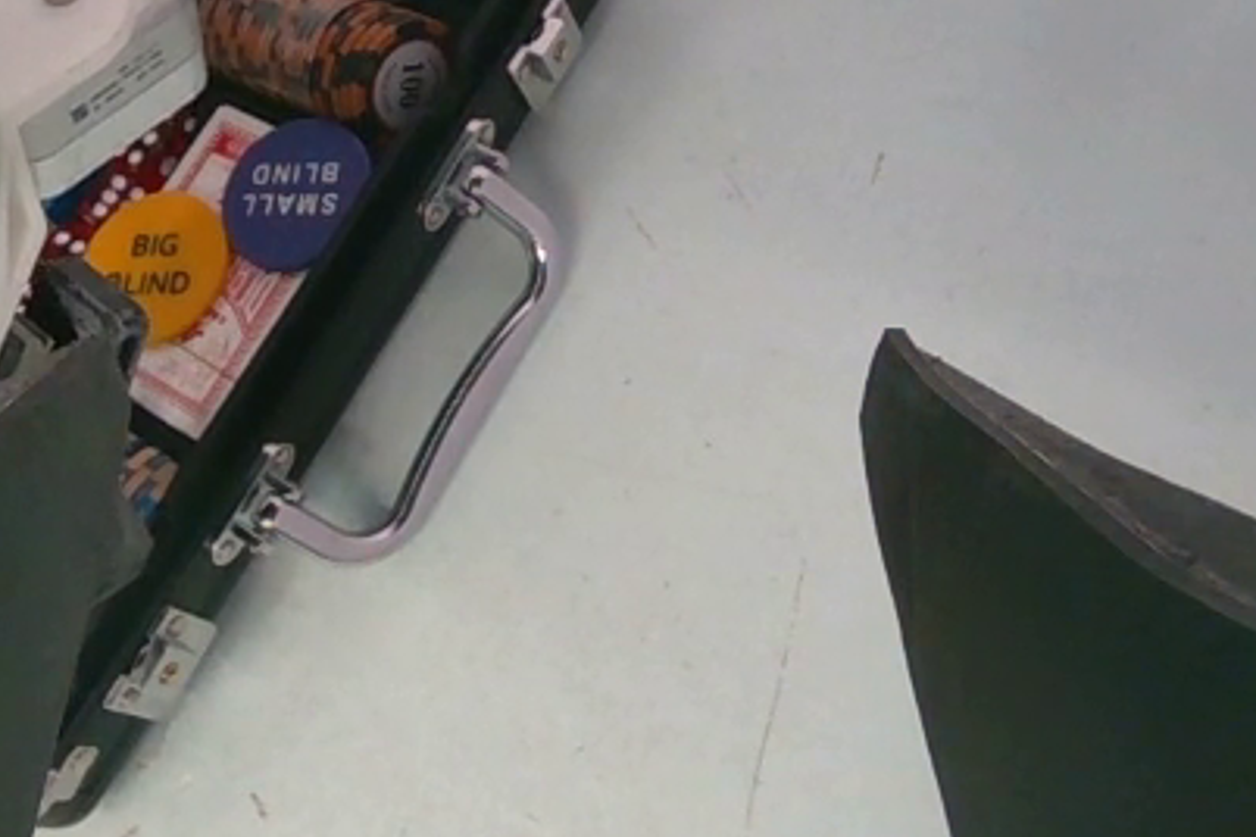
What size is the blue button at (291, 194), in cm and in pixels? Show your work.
Actual span ≈ 4.6 cm
Edge pixels: (254, 263), (330, 124)
Span in the image = √((330 − 254)² + (263 − 124)²) = 158 px
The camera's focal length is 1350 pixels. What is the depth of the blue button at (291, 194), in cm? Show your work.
Depth = focal length × actual span / span in the image = 1350 × 4.6 / 158 = 39.3 cm
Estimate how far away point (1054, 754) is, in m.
0.098
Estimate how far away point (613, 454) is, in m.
0.356
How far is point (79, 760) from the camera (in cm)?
33.2
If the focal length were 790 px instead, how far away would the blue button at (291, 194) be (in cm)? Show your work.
Depth = focal length × actual span / span in the image = 790 × 4.6 / 158 = 23.0 cm
